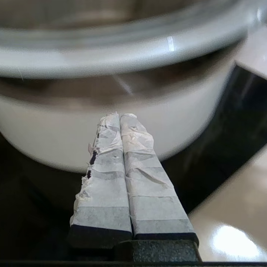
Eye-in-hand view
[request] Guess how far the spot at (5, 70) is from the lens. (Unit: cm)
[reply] About 15.2 centimeters
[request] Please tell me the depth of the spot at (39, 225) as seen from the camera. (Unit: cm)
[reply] About 22.9 centimeters
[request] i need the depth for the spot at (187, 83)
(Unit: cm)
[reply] About 19.8 centimeters
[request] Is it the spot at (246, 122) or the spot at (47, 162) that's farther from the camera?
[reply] The spot at (246, 122)
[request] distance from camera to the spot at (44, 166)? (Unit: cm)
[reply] About 27.1 centimeters
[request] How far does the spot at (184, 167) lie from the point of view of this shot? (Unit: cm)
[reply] About 28.4 centimeters
